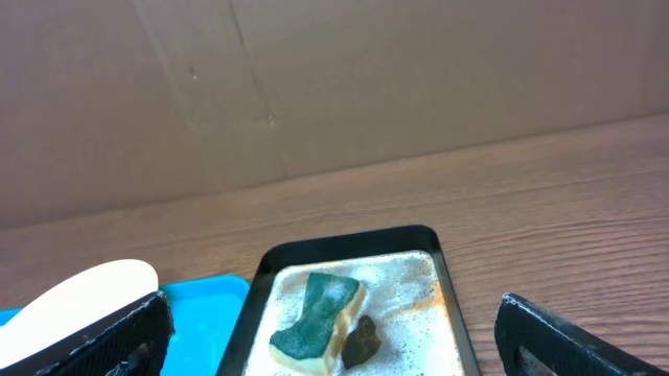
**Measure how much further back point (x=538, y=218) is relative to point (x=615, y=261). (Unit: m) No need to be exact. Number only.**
0.08

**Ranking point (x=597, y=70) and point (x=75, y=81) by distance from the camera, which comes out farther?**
point (x=75, y=81)

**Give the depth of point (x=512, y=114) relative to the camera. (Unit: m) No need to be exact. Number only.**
0.56

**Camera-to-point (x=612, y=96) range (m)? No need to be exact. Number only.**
0.54

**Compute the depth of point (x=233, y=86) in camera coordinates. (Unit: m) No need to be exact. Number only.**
0.58

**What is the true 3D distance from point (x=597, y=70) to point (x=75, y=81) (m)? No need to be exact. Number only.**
0.87

